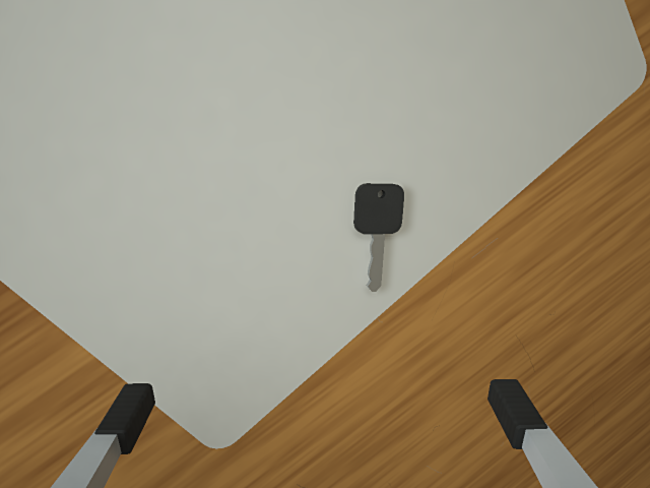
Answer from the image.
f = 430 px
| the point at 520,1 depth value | 20.7 cm |
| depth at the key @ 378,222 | 21.0 cm |
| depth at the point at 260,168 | 19.1 cm |
